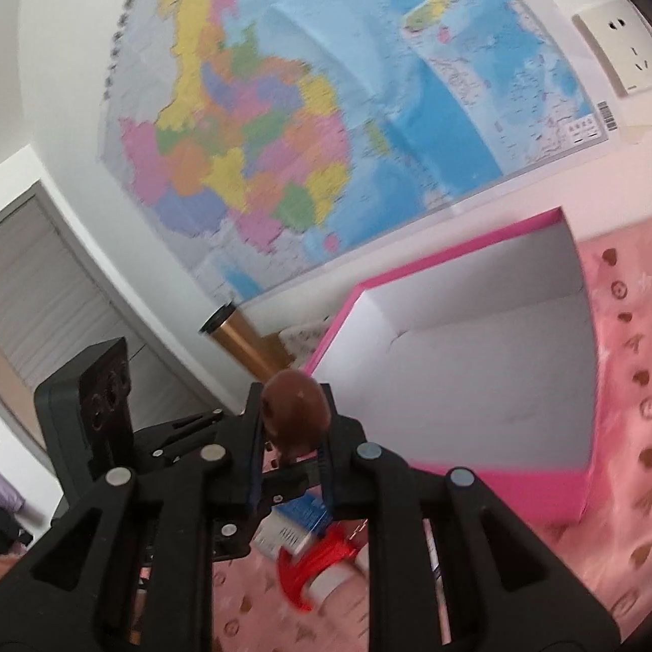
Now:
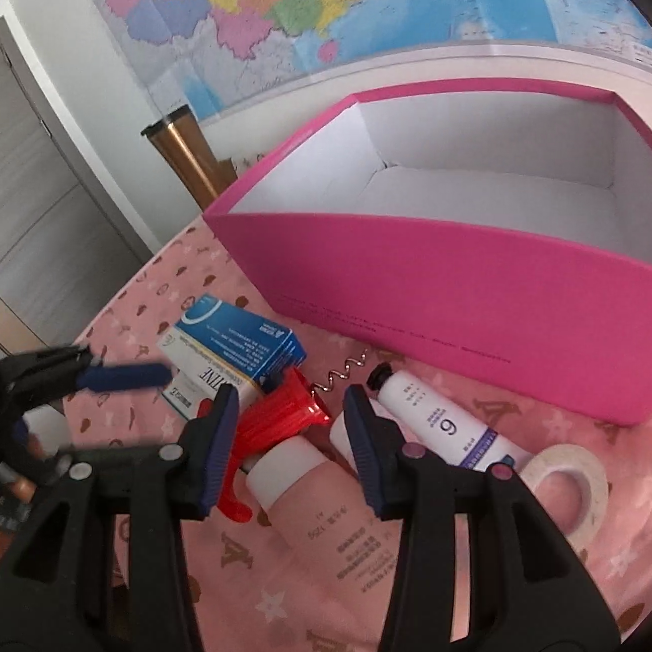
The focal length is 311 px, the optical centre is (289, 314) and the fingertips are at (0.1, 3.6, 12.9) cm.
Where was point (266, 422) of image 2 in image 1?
[319, 556]
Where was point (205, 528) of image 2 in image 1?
[285, 620]
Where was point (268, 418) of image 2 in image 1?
[320, 553]
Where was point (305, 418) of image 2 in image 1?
[342, 551]
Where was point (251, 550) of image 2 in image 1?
[315, 630]
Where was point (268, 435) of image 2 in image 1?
[321, 563]
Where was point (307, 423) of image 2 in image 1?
[343, 554]
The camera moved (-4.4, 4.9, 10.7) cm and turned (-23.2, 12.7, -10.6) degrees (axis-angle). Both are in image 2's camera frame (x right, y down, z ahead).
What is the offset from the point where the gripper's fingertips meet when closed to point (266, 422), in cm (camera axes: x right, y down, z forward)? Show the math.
Match in image 1: (319, 556)
Lens distortion: large, but it mostly cancels out here
Without the rotation = (319, 556) rotated by (23.2, -12.7, 10.6) degrees = (223, 393)
Parallax in x = 223 - 266 = -43 px
Pixels from centre = 223 - 289 = -66 px
Depth = (focal length * move right - pixels from centre * move ahead) / parallax = (311 * (-4.4) - (-66) * 10.7) / (-43) = (-1368.4 - (-706.2)) / (-43) = -662.2 / (-43) = 15.4 cm
Right of the camera ≈ -1.2 cm
Down from the camera ≈ 5.6 cm
From the fingertips = (right, down, depth) - fingertips = (-1.2, 5.6, 15.4) - (0.1, 3.6, 12.9) = (-1.3, 2.0, 2.5) cm
Would closing now pinch that exact spot? no
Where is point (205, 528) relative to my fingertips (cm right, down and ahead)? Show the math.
Match in image 1: (285, 620)
Lens distortion: too large to triangulate
Depth by eye ≈ 15.3 cm
Right of the camera ≈ -5.2 cm
Down from the camera ≈ 13.2 cm
From the fingertips = (right, down, depth) - fingertips = (-5.2, 13.2, 15.3) - (0.1, 3.6, 12.9) = (-5.3, 9.6, 2.4) cm
Would closing now pinch that exact spot? no
